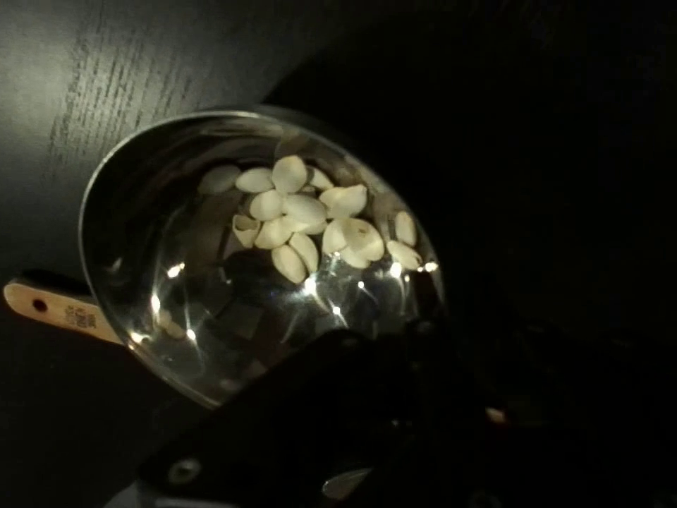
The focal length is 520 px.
1. Pick the nearer of the point at (202,310) and the point at (481,38).
point at (481,38)
2. Of the point at (72,53) and the point at (659,49), which is a longer way from the camera?
point at (72,53)
3. Estimate the true distance between the point at (314,41) and the point at (65,227). Give it in mm.
152
4. The point at (277,343) nearer to the lens than the point at (314,41)? Return a boolean.
False
5. The point at (65,227) is how far from the camera (mm)?
250
